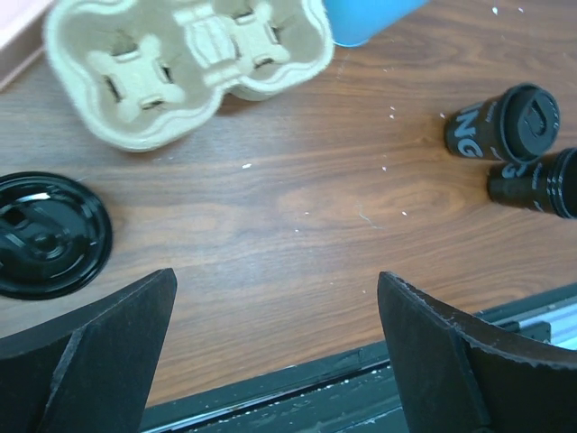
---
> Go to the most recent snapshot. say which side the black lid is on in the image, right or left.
right
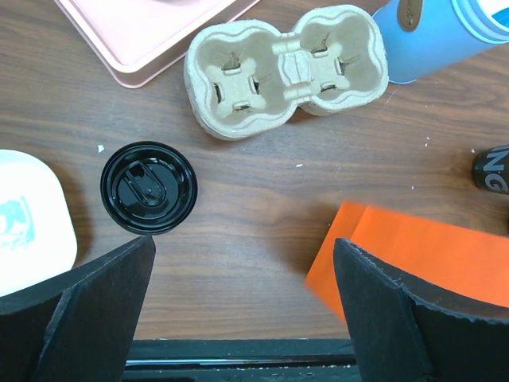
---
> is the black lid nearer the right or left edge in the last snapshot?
left
